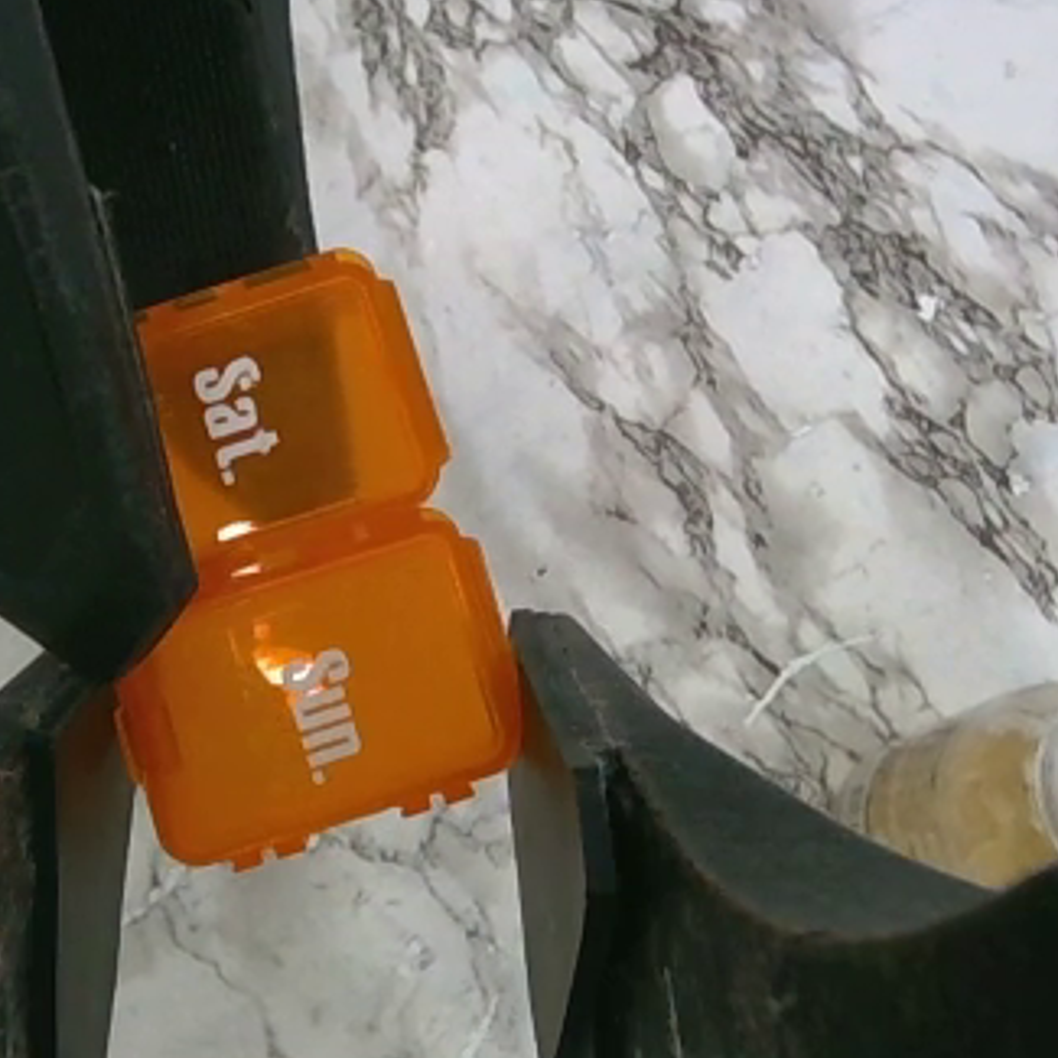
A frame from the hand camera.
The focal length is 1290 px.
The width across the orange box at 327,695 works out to 0.025m.
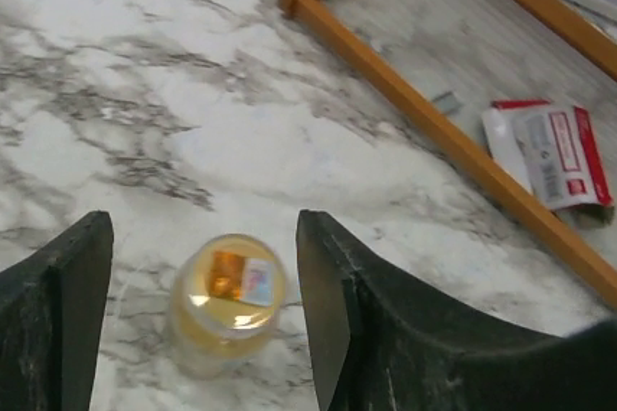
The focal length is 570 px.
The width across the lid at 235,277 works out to 0.038m.
